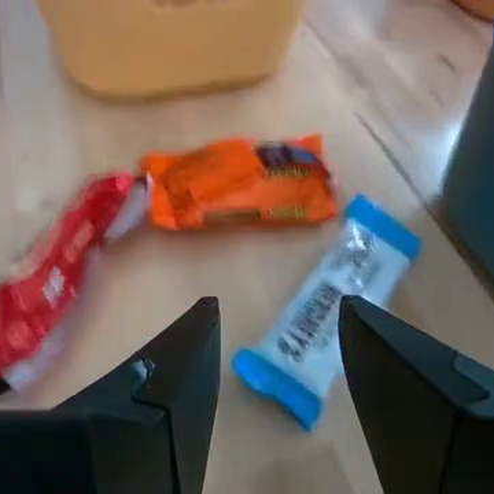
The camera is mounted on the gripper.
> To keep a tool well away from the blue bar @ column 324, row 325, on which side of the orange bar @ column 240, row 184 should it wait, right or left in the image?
left
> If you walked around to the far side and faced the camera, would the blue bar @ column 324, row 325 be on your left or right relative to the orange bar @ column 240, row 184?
left
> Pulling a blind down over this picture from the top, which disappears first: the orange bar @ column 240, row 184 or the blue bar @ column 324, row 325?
the orange bar
